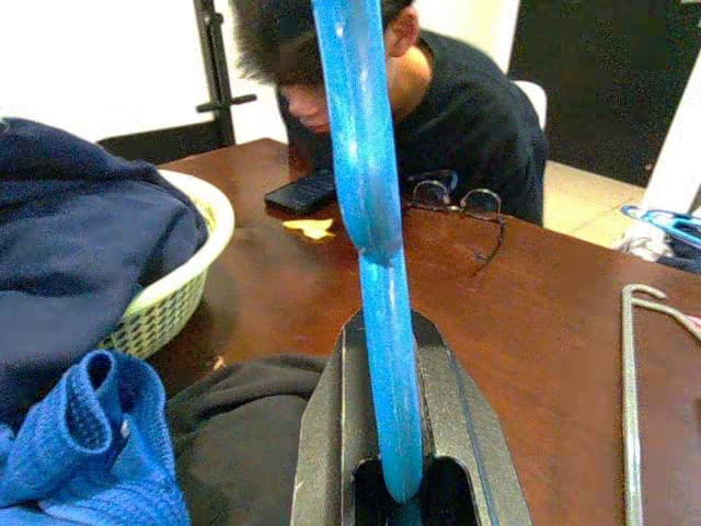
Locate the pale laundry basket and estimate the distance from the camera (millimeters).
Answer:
(180, 278), 321 millimeters

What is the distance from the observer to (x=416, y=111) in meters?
0.58

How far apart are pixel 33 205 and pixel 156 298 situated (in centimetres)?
10.5

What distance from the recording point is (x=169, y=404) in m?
0.27

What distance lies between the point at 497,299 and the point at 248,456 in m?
0.29

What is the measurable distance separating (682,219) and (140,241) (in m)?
0.77

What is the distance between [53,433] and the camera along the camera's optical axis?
195 millimetres

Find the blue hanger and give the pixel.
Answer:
(370,218)

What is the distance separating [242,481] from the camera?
220mm

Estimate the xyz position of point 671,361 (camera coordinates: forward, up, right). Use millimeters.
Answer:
(360, -86, 267)

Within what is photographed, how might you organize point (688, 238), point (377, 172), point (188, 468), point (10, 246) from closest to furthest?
point (377, 172)
point (188, 468)
point (10, 246)
point (688, 238)

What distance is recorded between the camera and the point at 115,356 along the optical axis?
0.25 m

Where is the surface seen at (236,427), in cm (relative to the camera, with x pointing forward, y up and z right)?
(24.5, -9.5, -6.3)

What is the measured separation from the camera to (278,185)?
0.68 m

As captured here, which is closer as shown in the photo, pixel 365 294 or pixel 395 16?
pixel 365 294

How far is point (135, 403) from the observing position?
25.8cm

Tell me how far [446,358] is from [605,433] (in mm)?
287

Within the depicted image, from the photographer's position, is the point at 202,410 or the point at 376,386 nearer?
the point at 376,386

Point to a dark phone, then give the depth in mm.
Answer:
(301, 192), 635 mm

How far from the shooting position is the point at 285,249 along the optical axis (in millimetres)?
514
